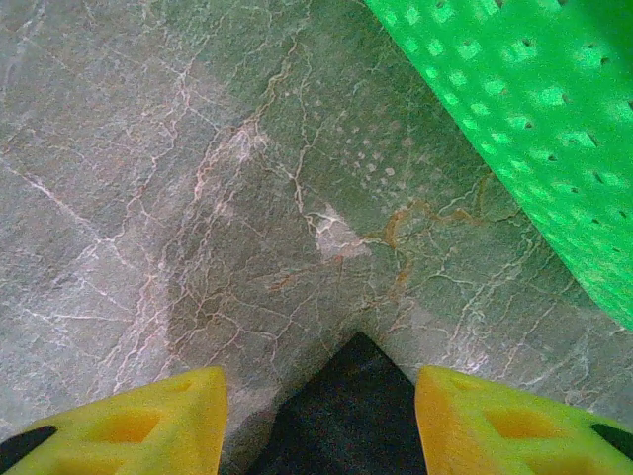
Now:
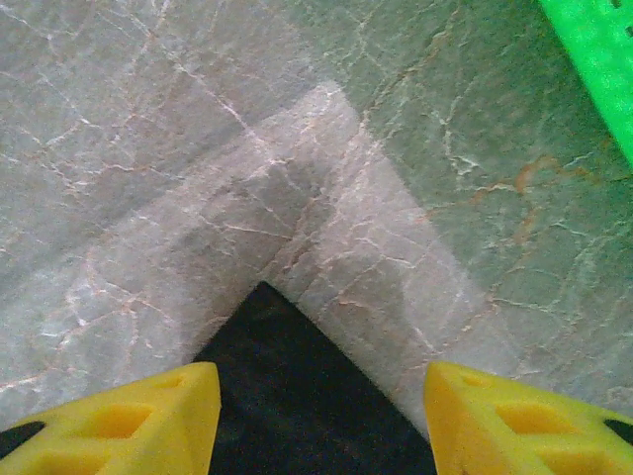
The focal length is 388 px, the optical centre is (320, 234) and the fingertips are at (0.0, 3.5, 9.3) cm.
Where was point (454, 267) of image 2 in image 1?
[324, 334]
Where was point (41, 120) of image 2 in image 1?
out of view
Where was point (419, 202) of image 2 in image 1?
[275, 267]
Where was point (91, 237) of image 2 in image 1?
out of view
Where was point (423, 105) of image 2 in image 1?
[266, 160]
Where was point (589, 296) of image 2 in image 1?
[482, 348]
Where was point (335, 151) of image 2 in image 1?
[170, 222]
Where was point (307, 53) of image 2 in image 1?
[121, 115]
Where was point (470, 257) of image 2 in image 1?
[340, 321]
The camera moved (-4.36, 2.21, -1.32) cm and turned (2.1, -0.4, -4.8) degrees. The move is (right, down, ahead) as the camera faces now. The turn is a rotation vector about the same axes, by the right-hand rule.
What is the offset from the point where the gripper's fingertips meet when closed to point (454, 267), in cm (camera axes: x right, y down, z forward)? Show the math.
In image 1: (324, 334)
Lens distortion: small
With the camera's turn undone = (324, 334) rotated by (-2.1, 0.4, 4.8) degrees = (318, 349)
Parallax in x = 318 - 454 = -136 px
Pixels from centre = 318 - 320 = -2 px
Depth = (focal length * move right - pixels from centre * move ahead) / parallax = (388 * (-4.36) - (-2) * (-1.32)) / (-136) = (-1691.68 - 2.64) / (-136) = -1694.32 / (-136) = 12.5 cm
Right of the camera = (x - centre x) * depth / focal length = (454 - 320) * 12.5 / 388 = 4.3 cm
Down from the camera = (y - centre y) * depth / focal length = (267 - 234) * 12.5 / 388 = 1.1 cm
From the fingertips = (right, down, depth) - fingertips = (4.3, 1.1, 12.5) - (0.0, 3.5, 9.3) = (4.3, -2.4, 3.2) cm
Would closing now pinch that exact spot? no
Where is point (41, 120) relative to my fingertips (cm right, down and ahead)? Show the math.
In image 1: out of view, so can't triangulate
Estimated depth ~ 10.8 cm
Right of the camera = (x - centre x) * depth / focal length = (41 - 320) * 10.8 / 388 = -7.8 cm
Down from the camera = (y - centre y) * depth / focal length = (120 - 234) * 10.8 / 388 = -3.2 cm
From the fingertips = (right, down, depth) - fingertips = (-7.8, -3.2, 10.8) - (0.0, 3.5, 9.3) = (-7.8, -6.7, 1.5) cm
Would closing now pinch that exact spot? no
